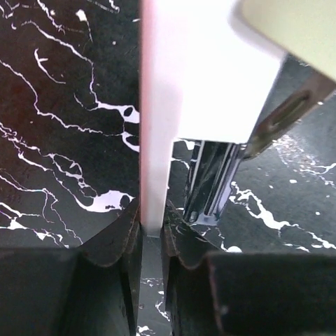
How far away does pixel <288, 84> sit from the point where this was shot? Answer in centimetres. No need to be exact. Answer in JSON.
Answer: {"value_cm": 18}
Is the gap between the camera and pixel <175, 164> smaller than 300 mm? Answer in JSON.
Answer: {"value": true}
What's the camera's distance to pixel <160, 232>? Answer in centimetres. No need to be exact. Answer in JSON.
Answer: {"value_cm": 11}
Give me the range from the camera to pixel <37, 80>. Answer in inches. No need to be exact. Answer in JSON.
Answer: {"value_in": 7}
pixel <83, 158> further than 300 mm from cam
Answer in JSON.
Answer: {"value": false}
